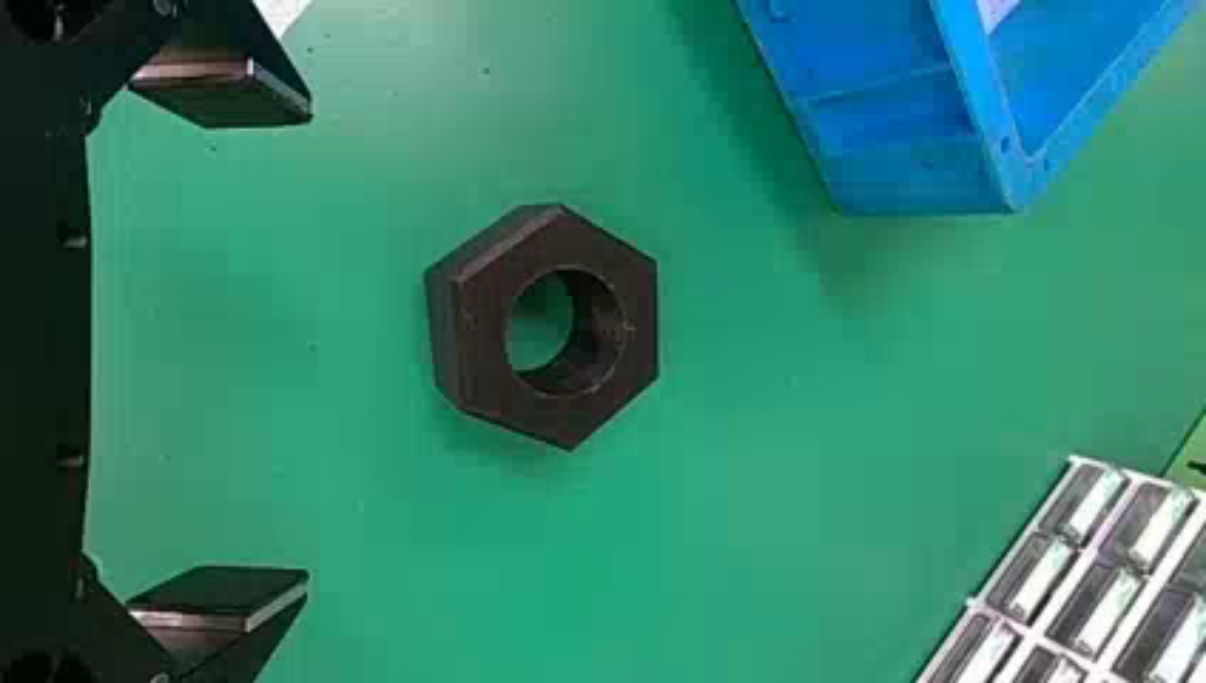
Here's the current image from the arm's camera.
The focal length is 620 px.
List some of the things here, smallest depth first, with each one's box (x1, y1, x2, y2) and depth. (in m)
1. black hexagonal nut: [427, 205, 660, 450]; 0.256 m
2. blue plastic bin: [740, 0, 1200, 213]; 0.276 m
3. white plastic grid tray: [919, 455, 1206, 683]; 0.448 m

